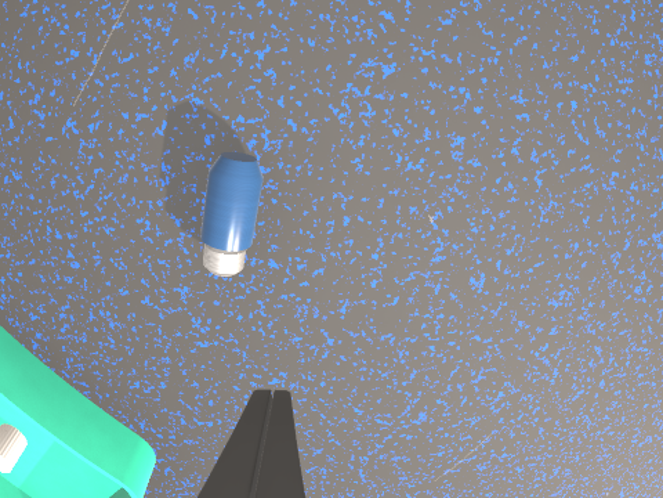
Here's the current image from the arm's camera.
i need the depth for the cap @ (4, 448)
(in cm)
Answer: About 22.8 centimeters
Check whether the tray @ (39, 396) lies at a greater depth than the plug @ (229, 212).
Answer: Yes
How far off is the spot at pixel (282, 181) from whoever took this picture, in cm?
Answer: About 18.5 centimeters
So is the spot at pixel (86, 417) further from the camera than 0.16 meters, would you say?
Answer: Yes
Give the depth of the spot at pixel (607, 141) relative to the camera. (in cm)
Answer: About 17.6 centimeters
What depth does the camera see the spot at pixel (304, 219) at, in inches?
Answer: About 7.5 inches
